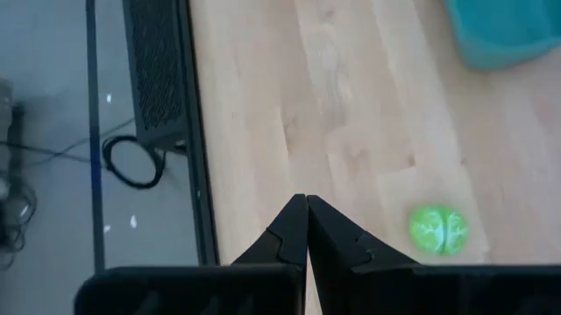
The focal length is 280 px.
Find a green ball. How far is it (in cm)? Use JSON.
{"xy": [439, 230], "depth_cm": 26.1}
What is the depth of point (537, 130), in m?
0.285
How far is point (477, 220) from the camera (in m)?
0.288
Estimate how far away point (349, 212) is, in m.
0.326
